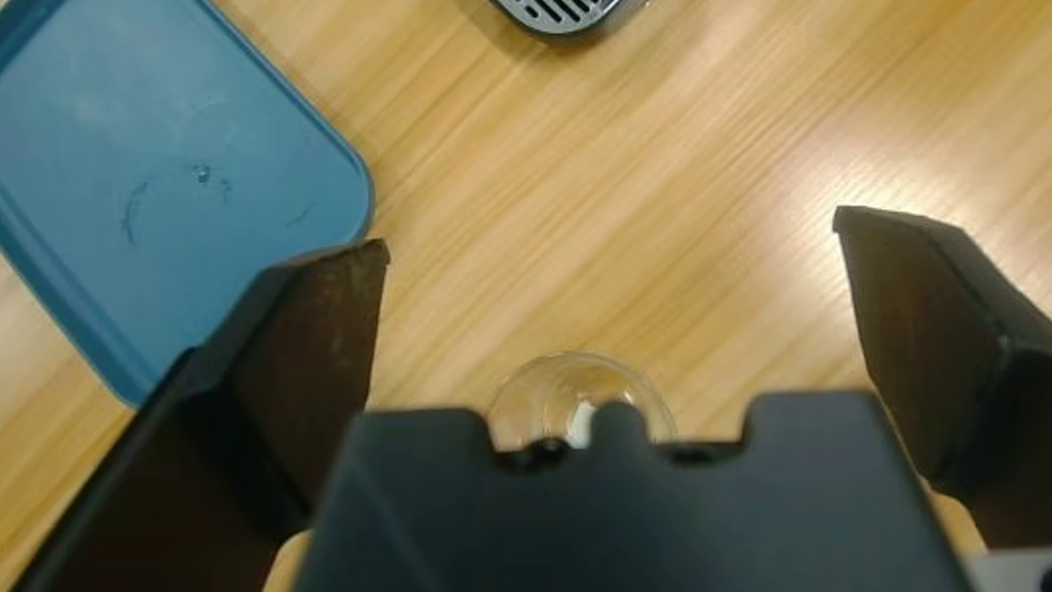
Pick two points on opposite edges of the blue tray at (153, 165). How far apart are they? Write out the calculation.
Physical size ≈ 17.2 cm
Edge pixels: (7, 255), (257, 51)
Size in pixels = √((257 − 7)² + (255 − 51)²) = 323 px
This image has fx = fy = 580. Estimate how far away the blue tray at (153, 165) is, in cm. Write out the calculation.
Distance = focal length × physical size ÷ size in pixels = 580 × 17.2 ÷ 323 = 30.9 cm
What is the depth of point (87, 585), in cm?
5.6
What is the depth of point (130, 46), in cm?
30.2
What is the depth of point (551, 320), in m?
0.279
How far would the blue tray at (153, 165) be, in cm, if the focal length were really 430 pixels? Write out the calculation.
Distance = focal length × physical size ÷ size in pixels = 430 × 17.2 ÷ 323 = 22.9 cm
